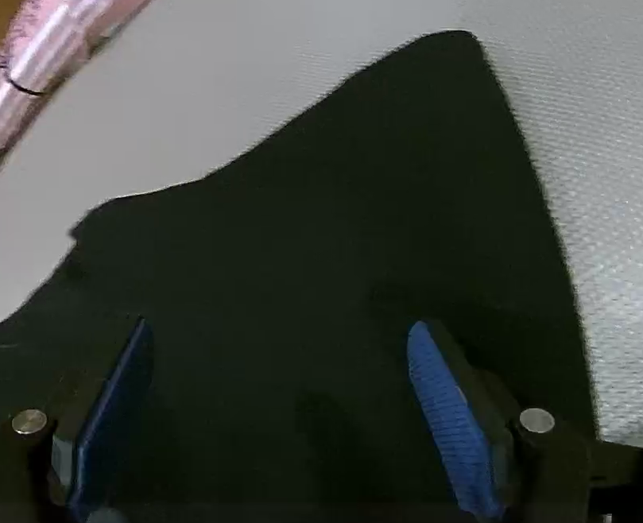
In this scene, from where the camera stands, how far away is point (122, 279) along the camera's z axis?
272 millimetres

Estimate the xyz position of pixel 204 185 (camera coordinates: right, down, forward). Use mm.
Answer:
(-64, -41, 261)

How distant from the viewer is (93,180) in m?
0.38

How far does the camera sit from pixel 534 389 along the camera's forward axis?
0.14 meters

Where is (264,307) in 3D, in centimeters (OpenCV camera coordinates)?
(-2.4, 2.0, 21.2)

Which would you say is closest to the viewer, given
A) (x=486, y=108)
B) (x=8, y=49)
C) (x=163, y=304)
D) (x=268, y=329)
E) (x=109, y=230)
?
(x=486, y=108)

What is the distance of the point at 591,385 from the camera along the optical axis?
13.3cm

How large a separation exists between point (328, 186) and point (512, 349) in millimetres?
106

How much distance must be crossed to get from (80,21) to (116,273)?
331mm

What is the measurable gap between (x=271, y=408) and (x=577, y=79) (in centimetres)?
17.7

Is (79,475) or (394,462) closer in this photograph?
(79,475)

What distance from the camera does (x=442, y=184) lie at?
0.601 feet

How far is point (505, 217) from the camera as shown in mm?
166

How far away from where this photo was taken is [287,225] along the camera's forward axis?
21.9 cm

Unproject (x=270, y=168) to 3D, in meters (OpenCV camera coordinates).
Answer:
(-0.025, -0.045, 0.237)

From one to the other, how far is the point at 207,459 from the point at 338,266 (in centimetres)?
10.2

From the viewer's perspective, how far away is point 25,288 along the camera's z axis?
0.41m

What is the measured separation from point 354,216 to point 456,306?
5.9cm

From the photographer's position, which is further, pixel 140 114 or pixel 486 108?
pixel 140 114

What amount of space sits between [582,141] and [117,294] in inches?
9.89

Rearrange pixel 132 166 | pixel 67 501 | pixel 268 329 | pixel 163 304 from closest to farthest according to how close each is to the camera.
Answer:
1. pixel 67 501
2. pixel 268 329
3. pixel 163 304
4. pixel 132 166

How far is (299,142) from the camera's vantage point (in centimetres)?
23.2

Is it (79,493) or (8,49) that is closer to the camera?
(79,493)
